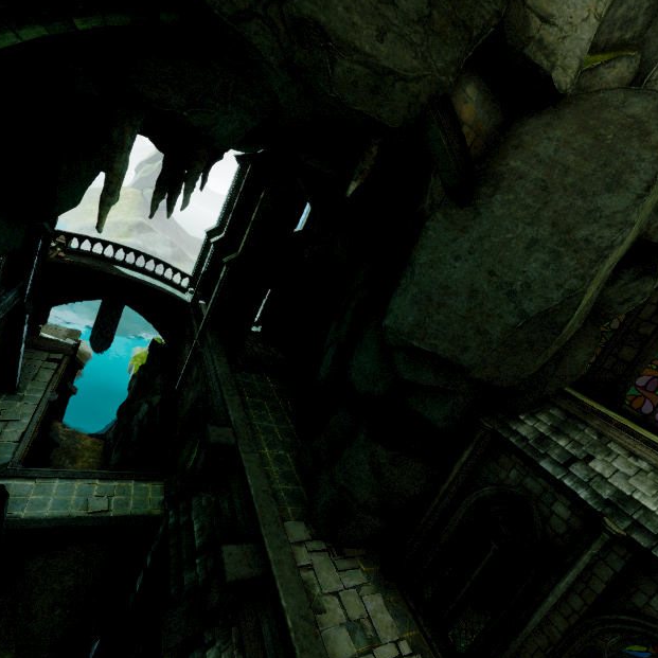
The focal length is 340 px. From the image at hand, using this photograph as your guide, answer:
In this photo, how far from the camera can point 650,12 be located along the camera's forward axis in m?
6.68

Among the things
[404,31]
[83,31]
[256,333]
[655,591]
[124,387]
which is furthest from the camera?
[124,387]

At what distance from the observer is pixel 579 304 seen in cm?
673

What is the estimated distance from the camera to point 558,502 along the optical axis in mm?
7648

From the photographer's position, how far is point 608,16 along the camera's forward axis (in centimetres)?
700

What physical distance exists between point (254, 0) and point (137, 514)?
19324mm

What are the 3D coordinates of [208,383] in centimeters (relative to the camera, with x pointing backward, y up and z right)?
(-1649, -263, -586)

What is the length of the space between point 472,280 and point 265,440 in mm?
10333

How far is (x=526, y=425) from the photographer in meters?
8.97

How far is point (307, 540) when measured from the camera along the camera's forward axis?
1032 cm

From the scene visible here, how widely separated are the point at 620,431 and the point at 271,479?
1026 cm

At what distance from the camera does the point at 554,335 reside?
24.3ft

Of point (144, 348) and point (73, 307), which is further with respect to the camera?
point (73, 307)

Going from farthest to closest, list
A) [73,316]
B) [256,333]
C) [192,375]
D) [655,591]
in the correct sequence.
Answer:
[73,316]
[256,333]
[192,375]
[655,591]

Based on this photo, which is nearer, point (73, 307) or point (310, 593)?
point (310, 593)

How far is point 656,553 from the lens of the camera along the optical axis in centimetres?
619

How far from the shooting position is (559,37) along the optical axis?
588cm

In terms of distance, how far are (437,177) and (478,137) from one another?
1770 millimetres

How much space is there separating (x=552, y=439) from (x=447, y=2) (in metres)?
9.23

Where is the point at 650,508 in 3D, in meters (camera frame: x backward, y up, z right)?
(-6.77, -3.59, 6.45)

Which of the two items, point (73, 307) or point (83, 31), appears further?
point (73, 307)

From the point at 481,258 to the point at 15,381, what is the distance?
80.1 ft

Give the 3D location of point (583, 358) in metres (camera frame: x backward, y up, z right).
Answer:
(-8.82, -0.77, 6.64)
